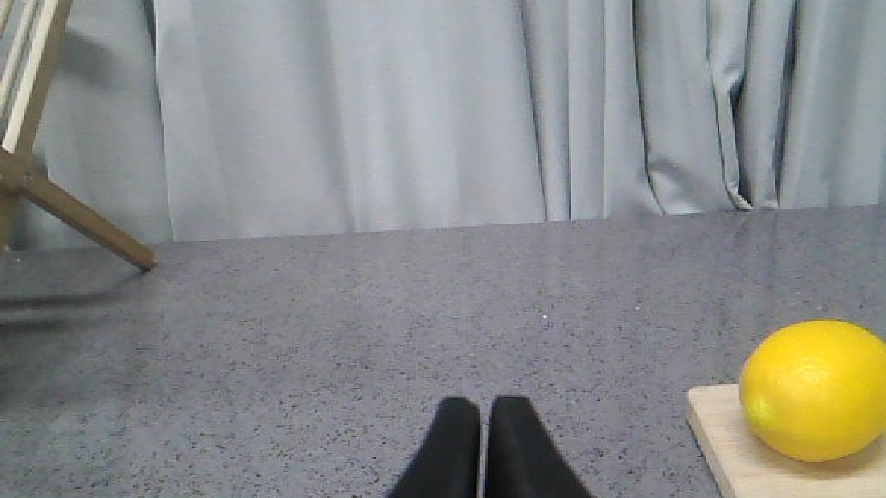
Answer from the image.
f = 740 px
distance, fingertips to the lemon	28cm
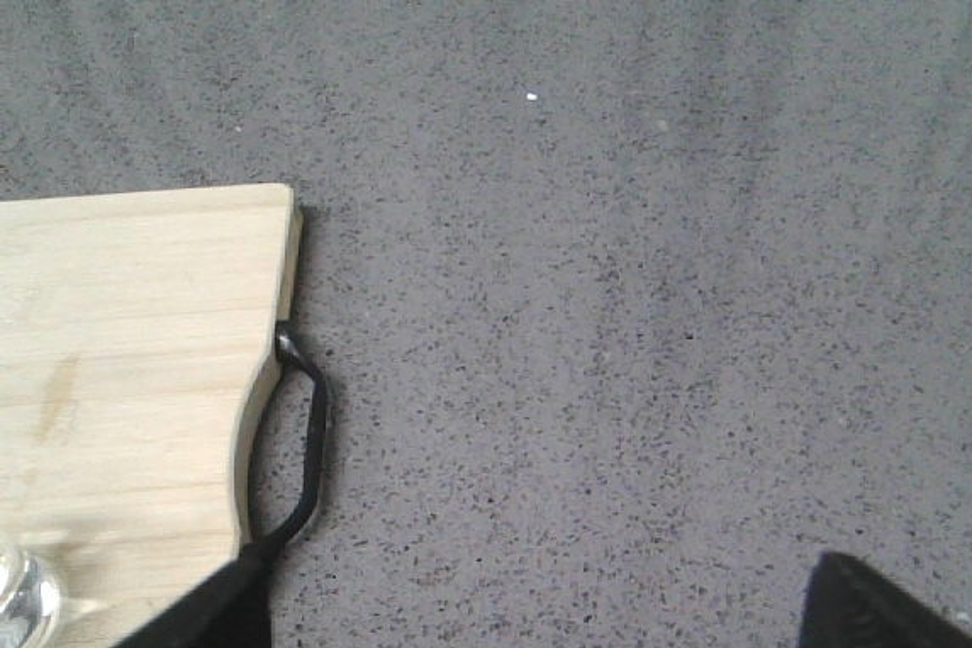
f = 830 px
distance, fingertips to the black strap handle	18cm
